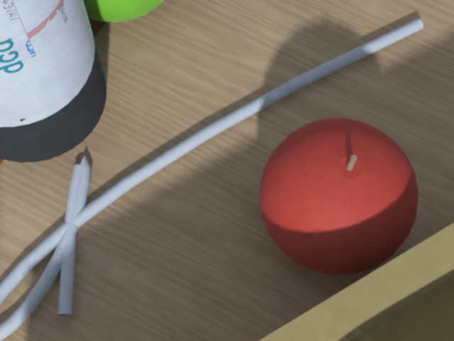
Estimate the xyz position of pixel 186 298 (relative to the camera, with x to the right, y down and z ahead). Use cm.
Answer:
(-1.9, 5.9, 33.4)

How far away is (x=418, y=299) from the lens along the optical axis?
13.09 inches

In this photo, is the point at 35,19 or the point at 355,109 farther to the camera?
the point at 355,109

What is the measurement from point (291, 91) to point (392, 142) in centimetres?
8.1

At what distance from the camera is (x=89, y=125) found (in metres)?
0.36

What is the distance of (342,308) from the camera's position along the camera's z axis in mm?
258

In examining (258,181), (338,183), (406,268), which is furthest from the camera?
(258,181)

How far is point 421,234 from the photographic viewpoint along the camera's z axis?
0.35 m

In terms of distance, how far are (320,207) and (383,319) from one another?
0.07 metres

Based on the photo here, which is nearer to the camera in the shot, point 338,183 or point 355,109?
point 338,183

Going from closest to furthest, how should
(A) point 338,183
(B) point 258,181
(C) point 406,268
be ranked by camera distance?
1. (C) point 406,268
2. (A) point 338,183
3. (B) point 258,181

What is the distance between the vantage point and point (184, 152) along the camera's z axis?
0.36m

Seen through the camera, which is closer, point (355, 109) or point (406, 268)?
point (406, 268)

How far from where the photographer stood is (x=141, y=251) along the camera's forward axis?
34.3 cm

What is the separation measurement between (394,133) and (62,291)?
0.18 meters

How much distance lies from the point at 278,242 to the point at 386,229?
0.05m

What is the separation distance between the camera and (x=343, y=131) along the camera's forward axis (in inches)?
11.87

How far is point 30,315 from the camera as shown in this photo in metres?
0.33

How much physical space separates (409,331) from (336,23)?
169 millimetres

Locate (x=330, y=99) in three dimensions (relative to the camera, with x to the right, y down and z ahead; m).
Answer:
(0.054, -0.037, 0.376)

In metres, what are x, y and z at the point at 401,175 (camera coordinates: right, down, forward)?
(0.072, 0.002, 0.296)

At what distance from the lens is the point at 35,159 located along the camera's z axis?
357mm
